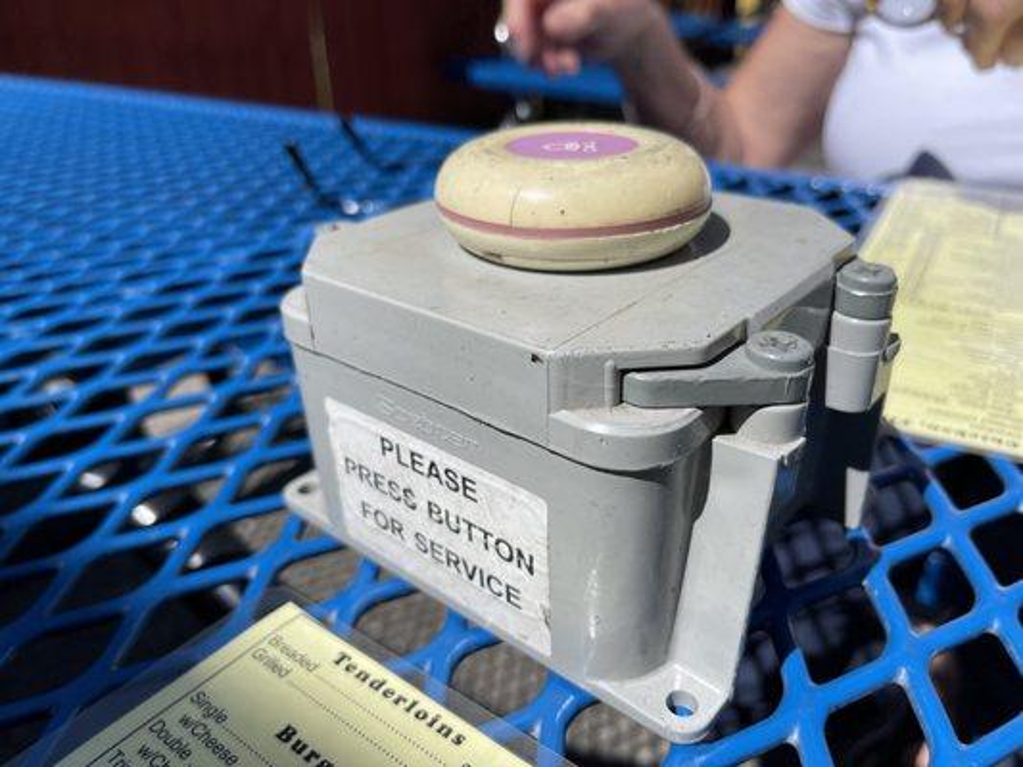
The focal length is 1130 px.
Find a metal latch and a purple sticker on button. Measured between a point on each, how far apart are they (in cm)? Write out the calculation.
Metal latch: pixel (732, 376), depth ≈ 22.2 cm
Purple sticker on button: pixel (570, 144), depth ≈ 27.0 cm
Offset across the image ≈ 6.3 cm
Depth offset = 27.0 - 22.2 = 4.8 cm
Straight-line distance = sqrt(offset across the image^2 + depth offset^2) = sqrt(6.3^2 + 4.8^2) = 7.9 cm
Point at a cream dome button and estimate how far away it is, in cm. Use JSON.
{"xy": [572, 196], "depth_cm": 24.1}
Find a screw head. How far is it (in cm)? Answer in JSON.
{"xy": [780, 351], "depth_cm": 22.4}
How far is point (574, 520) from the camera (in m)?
0.238
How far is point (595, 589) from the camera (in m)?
0.243
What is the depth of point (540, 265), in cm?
25.0
